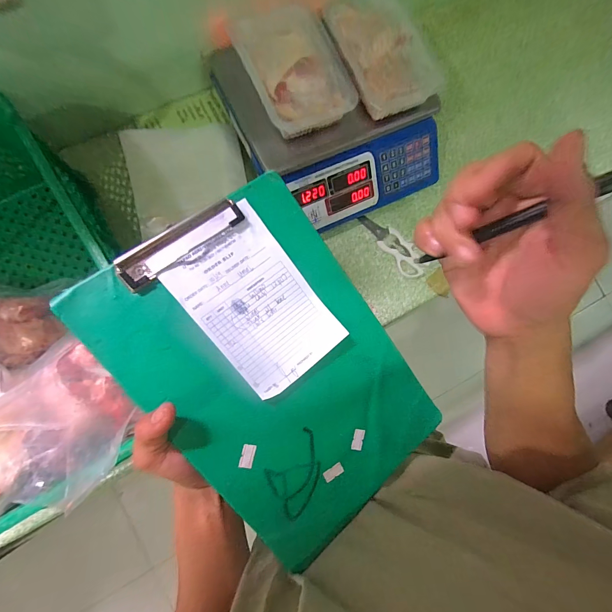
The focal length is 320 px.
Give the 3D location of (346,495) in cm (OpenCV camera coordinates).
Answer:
(4.3, 19.8, 31.1)

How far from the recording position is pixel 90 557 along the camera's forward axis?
1.32m

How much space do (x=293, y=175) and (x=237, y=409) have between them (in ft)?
1.34

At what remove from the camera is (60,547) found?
1291 millimetres

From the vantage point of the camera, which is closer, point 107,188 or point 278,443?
point 278,443

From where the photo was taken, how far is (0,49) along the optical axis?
49.0 cm

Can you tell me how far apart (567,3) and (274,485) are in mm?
1198

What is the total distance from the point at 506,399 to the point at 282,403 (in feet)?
0.69

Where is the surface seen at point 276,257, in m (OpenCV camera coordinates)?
(-0.027, -0.045, 0.318)

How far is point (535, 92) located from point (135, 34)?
0.82 metres

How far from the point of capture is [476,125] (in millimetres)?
703

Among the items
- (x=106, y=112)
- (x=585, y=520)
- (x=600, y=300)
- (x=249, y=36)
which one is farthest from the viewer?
(x=600, y=300)

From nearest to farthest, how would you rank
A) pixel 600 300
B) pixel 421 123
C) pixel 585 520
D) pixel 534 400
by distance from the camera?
pixel 585 520, pixel 534 400, pixel 421 123, pixel 600 300

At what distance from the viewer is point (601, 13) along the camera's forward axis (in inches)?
30.04

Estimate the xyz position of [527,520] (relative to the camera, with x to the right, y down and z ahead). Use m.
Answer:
(0.174, 0.168, 0.223)

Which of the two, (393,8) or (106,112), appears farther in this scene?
(106,112)

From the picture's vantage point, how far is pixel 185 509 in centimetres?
29.8

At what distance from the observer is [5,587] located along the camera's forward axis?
1.17 m

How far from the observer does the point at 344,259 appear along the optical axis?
0.63 meters

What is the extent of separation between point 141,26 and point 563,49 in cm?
90.2

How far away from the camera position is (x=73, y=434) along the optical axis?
1.316ft

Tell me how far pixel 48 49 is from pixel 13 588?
67.57 inches
